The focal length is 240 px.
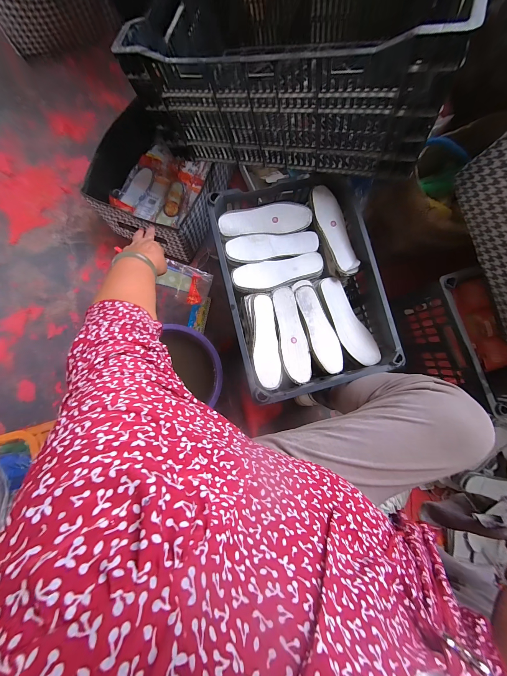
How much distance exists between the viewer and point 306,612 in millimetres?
141

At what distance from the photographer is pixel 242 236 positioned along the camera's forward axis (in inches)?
23.72

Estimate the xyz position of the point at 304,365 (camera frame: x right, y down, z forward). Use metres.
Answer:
(0.121, 0.065, 0.581)

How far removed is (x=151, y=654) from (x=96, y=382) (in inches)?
7.09

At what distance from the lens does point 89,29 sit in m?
0.831

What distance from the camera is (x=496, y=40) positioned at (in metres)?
0.634

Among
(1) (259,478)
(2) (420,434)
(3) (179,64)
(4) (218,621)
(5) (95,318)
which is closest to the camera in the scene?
(4) (218,621)

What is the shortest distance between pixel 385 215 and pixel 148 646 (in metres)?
0.921

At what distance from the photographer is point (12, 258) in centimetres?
84.7

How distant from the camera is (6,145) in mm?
834

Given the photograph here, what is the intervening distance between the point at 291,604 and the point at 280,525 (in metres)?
0.047

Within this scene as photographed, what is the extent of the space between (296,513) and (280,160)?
0.687m

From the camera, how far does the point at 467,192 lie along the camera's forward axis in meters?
0.542

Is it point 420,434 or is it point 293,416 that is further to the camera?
point 293,416

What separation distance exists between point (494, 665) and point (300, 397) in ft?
1.879

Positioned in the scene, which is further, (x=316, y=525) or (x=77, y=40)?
(x=77, y=40)

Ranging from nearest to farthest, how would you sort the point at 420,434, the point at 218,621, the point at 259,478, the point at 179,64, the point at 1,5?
the point at 218,621 < the point at 259,478 < the point at 420,434 < the point at 179,64 < the point at 1,5

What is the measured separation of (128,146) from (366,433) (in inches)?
37.96

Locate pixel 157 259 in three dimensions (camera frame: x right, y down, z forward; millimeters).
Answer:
(-189, -154, 478)

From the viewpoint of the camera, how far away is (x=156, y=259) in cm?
47.7

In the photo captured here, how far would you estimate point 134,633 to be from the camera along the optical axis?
0.095 m

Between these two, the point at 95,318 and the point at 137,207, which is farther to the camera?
the point at 137,207

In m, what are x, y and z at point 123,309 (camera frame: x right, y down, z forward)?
(-0.168, -0.037, 0.316)
